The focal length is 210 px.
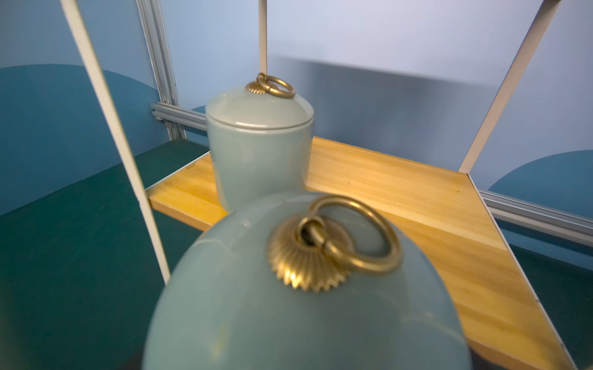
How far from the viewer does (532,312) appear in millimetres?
130

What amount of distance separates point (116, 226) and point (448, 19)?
2.056 ft

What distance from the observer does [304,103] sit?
0.161 meters

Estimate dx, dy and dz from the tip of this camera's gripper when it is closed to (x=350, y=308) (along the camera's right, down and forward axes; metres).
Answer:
(0.016, -0.014, -0.033)

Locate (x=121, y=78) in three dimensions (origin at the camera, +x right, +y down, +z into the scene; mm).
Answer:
(-408, -215, 486)

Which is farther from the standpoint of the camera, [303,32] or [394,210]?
[303,32]

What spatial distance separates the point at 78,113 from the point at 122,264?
0.335m

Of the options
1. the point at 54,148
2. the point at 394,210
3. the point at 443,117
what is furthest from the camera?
the point at 54,148

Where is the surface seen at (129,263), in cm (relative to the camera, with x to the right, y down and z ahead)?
(-24.4, 11.9, 30.4)

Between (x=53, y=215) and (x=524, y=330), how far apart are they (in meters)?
0.610

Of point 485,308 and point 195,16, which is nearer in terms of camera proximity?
point 485,308

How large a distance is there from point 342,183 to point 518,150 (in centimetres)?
35.9

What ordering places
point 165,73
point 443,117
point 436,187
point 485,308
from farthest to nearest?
point 165,73, point 443,117, point 436,187, point 485,308

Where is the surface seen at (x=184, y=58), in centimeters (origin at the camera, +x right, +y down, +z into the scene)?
(-28.8, -28.5, 53.6)

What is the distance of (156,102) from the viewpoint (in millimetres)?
576

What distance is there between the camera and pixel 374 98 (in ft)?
1.342

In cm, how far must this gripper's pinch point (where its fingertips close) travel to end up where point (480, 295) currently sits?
13.1

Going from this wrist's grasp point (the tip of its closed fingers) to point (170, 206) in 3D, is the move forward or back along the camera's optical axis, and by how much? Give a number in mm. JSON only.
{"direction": "forward", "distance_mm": 74}

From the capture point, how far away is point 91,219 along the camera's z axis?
0.364m

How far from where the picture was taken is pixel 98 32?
1.377ft

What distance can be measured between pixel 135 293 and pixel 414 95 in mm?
524

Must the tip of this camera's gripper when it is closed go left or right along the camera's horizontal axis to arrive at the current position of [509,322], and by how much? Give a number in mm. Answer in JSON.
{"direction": "right", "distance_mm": 127}

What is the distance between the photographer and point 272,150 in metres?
0.137

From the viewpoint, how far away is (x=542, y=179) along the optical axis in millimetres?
358

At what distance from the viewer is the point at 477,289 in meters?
0.141

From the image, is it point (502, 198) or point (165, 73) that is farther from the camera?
point (165, 73)

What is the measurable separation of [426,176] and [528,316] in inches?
5.89
